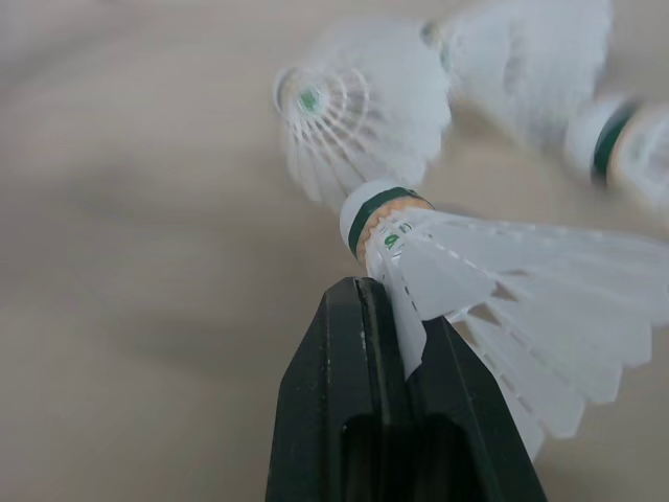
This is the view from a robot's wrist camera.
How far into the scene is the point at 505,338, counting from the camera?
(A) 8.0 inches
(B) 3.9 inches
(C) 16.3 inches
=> B
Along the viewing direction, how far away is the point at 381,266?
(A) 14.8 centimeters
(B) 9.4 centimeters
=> B
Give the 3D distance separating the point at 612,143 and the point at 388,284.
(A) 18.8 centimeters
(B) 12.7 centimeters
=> B
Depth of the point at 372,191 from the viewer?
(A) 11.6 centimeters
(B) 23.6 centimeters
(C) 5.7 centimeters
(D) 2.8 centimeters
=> A
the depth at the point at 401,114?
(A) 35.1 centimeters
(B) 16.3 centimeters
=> B
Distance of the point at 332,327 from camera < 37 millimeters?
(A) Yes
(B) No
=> B
